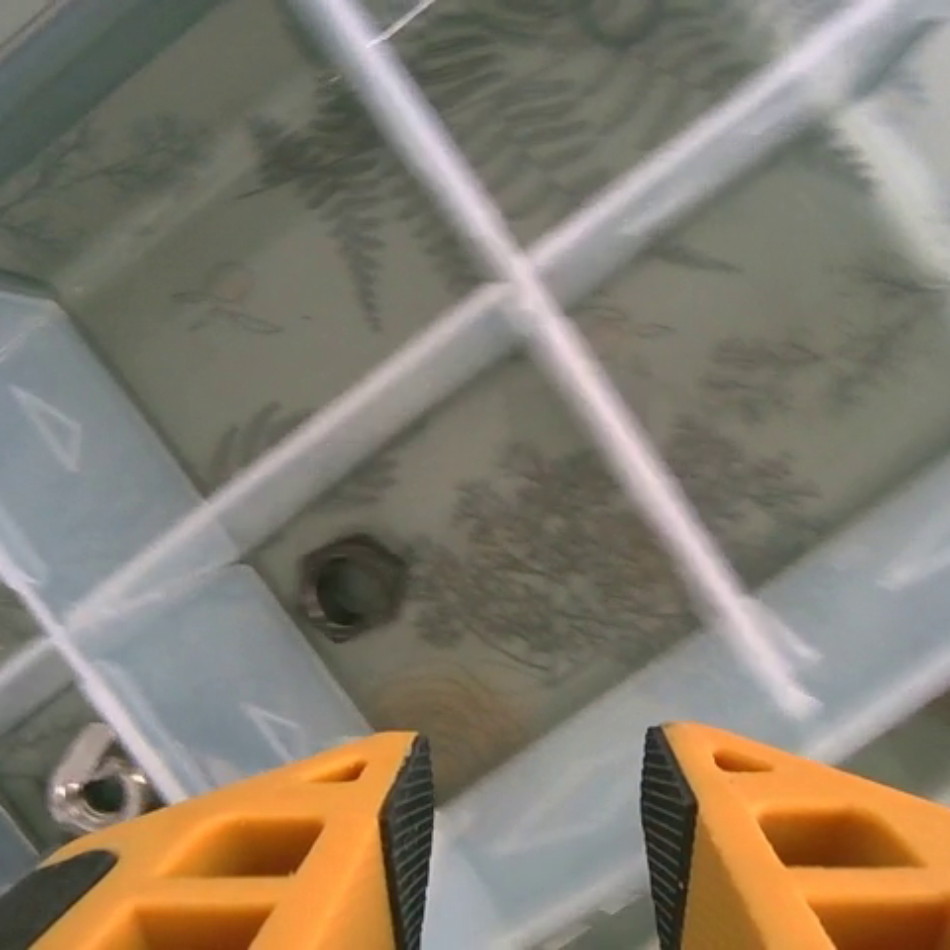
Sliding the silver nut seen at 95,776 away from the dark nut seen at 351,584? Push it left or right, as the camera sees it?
left
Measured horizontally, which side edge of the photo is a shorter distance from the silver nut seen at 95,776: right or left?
left
